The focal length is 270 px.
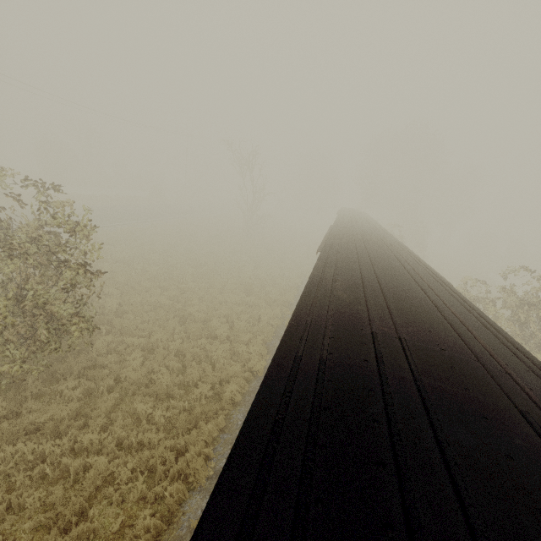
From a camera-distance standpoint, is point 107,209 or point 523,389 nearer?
point 523,389

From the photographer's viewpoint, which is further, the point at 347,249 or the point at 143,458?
the point at 347,249

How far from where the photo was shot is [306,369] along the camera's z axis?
8.25ft

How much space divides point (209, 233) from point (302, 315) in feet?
87.7

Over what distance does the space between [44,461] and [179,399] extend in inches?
132

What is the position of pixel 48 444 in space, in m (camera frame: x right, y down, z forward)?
(-5.04, 3.95, 6.15)

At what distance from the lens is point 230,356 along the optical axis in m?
10.9

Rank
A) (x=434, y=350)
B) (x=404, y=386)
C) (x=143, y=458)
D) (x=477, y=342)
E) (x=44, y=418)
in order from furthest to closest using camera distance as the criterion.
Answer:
(x=44, y=418) → (x=143, y=458) → (x=477, y=342) → (x=434, y=350) → (x=404, y=386)

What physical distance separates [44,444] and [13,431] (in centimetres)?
105

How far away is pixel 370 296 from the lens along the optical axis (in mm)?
4410

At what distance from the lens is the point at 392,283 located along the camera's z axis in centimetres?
521

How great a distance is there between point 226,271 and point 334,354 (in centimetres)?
1765

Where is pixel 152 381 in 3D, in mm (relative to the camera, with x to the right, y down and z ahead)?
(-3791, 3573, 8695)

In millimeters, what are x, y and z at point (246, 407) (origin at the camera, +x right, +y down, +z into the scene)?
(-744, 4215, 8352)

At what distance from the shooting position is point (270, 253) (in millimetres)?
25969

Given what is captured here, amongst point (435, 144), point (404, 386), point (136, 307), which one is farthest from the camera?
point (435, 144)

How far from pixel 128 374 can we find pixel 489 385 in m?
9.23

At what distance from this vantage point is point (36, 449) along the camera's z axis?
6.03 m

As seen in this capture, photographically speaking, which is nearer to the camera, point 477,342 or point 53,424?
point 477,342

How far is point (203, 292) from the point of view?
615 inches

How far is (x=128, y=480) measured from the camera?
20.4ft
